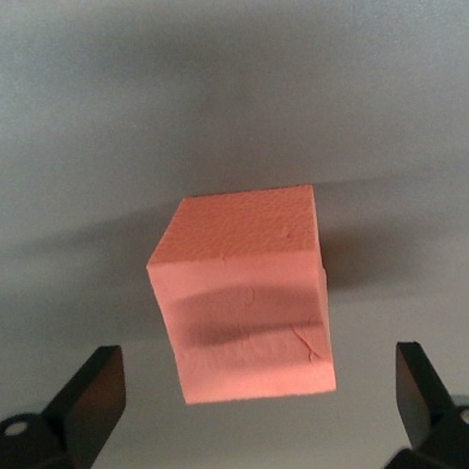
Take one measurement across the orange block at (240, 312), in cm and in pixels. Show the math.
True size ≈ 8.5 cm
Edge pixels: (228, 194), (249, 398)
Size in pixels = √((249 − 228)² + (398 − 194)²) = 205 px
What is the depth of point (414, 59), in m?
0.189
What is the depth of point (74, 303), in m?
0.238
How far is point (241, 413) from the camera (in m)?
0.264
